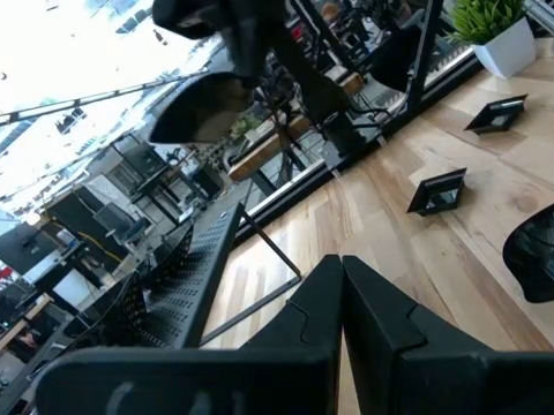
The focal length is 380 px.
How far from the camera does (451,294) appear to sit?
301 millimetres

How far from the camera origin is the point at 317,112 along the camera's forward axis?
2.299 feet

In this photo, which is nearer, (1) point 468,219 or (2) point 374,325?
(2) point 374,325

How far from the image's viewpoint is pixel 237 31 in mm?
349

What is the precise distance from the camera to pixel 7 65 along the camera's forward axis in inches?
162.90

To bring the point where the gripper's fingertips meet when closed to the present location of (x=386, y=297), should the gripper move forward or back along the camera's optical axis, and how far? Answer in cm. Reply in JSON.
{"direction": "back", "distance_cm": 3.2}

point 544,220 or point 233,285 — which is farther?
point 233,285

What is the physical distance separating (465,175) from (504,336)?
26.7 centimetres

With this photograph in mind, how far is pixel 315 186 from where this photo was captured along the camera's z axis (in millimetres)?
889

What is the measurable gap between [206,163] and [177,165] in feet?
1.04

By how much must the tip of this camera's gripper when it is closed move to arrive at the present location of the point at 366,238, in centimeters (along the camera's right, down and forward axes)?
(10.4, 2.2, 40.1)

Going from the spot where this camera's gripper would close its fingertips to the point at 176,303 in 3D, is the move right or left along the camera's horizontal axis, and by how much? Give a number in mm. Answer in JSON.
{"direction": "left", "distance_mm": 113}

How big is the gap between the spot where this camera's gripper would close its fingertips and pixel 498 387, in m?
0.07

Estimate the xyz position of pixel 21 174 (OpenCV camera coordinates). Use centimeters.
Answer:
(-282.5, -36.4, 440.6)

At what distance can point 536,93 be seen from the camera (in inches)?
19.70

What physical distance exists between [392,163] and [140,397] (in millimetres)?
677

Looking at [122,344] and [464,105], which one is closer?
[122,344]

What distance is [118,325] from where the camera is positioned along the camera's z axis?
0.34 metres

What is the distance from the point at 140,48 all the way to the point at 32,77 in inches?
45.32

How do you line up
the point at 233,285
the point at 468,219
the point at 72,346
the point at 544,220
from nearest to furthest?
1. the point at 544,220
2. the point at 72,346
3. the point at 468,219
4. the point at 233,285

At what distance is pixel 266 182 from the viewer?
2.60m

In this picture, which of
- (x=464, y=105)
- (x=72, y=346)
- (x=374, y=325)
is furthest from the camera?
(x=464, y=105)

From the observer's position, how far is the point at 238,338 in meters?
0.56

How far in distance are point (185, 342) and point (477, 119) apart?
50.8cm

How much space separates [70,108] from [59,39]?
71.9cm

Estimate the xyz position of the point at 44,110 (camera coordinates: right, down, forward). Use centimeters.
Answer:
(-254.4, -107.3, 434.7)

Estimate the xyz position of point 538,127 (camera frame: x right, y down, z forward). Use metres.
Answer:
(0.320, -0.098, 0.427)
